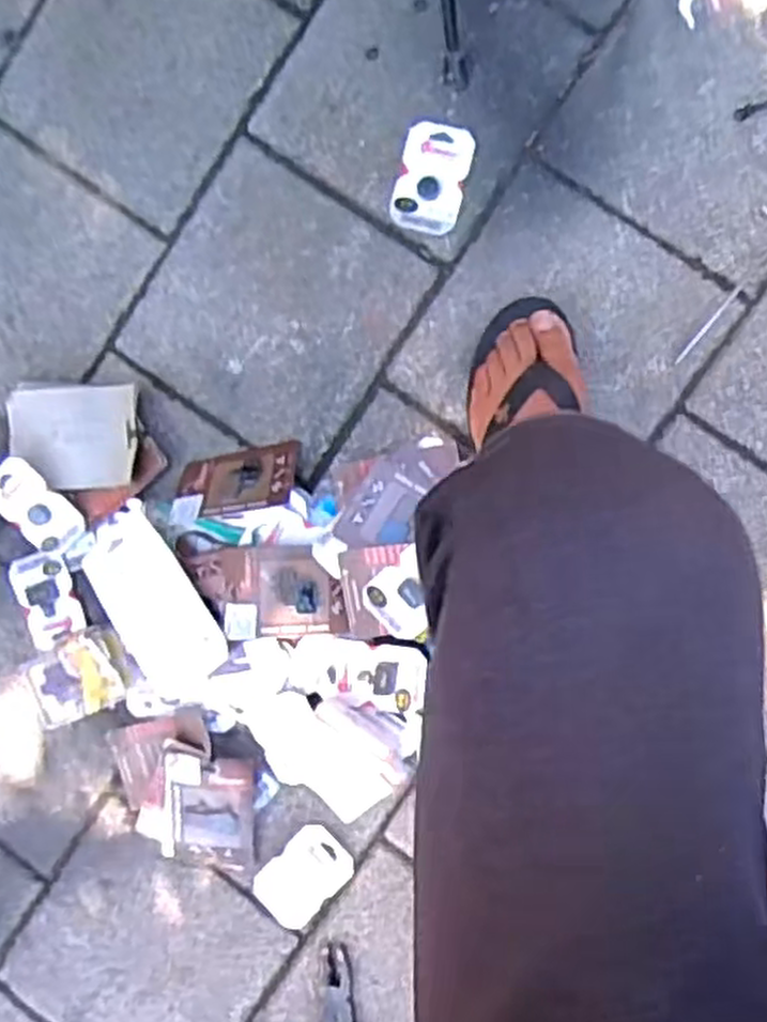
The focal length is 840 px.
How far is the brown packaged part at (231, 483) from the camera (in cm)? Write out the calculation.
Opposite edges: (175, 497), (298, 468)
Physical span ≈ 12.1 cm
Span in the image = √((298 − 175)² + (497 − 468)²) = 126 px
Depth = focal length × physical span / span in the image = 840 × 12.1 / 126 = 80.7 cm
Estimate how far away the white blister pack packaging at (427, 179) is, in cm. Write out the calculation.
Opposite edges: (446, 124), (418, 233)
Physical span ≈ 10.6 cm
Span in the image = √((446 − 418)² + (233 − 124)²) = 113 px
Depth = focal length × physical span / span in the image = 840 × 10.6 / 113 = 78.8 cm
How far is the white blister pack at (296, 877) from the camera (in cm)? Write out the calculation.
Opposite edges: (340, 842), (269, 913)
Physical span ≈ 10.0 cm
Span in the image = √((340 − 269)² + (913 − 842)²) = 100 px
Depth = focal length × physical span / span in the image = 840 × 10.0 / 100 = 84.0 cm
